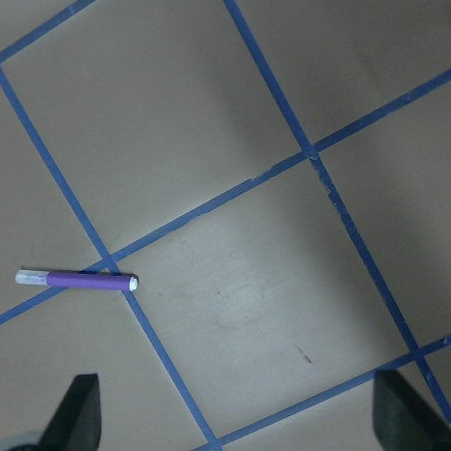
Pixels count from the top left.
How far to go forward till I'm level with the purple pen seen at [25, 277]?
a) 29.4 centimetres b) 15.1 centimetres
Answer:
a)
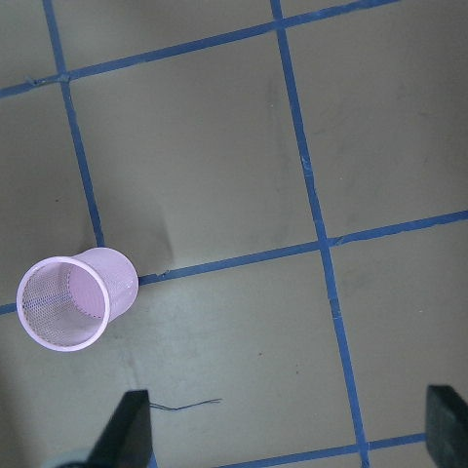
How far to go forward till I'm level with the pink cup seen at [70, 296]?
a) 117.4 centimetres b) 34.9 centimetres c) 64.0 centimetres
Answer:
b)
